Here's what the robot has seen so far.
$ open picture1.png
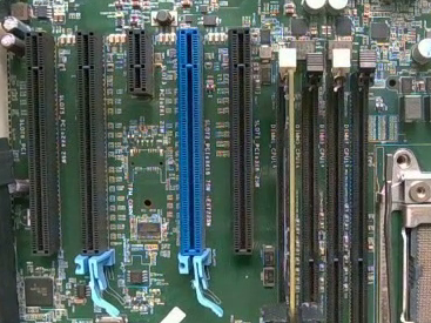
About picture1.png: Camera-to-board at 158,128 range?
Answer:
19.8 centimeters
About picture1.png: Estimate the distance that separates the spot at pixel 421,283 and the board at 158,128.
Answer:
12.8 centimeters
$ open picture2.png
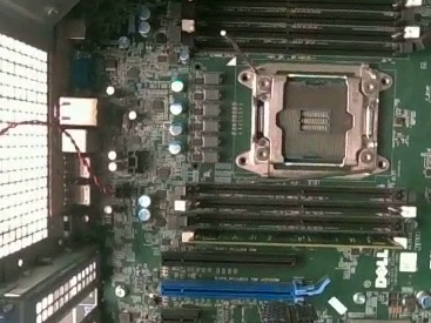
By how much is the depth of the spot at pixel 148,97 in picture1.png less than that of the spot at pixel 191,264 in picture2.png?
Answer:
12.0 centimeters
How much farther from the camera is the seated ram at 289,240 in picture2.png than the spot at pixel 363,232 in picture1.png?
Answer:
12.8 centimeters
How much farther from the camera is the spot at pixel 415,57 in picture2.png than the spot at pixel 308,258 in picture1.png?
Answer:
11.1 centimeters
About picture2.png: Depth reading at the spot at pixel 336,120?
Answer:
30.7 centimeters
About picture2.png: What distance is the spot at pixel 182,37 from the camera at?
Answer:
29.9 centimeters
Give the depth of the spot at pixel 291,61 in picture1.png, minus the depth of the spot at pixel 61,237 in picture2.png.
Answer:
-13.6 centimeters
